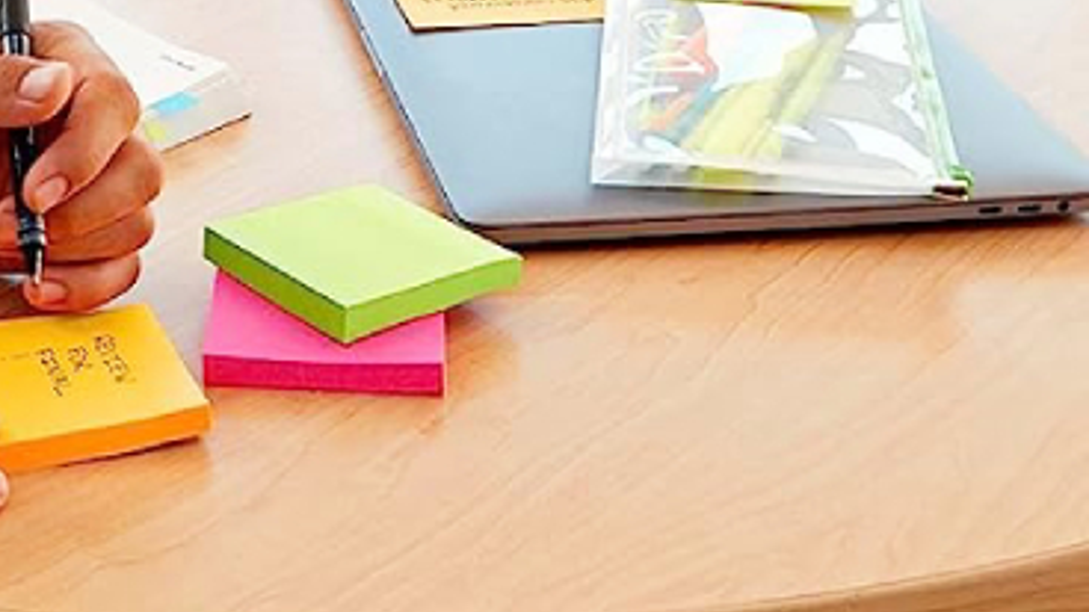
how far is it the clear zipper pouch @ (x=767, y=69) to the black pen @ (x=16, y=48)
Measured point to point, the clear zipper pouch @ (x=767, y=69) and the black pen @ (x=16, y=48) are 0.28 m apart.

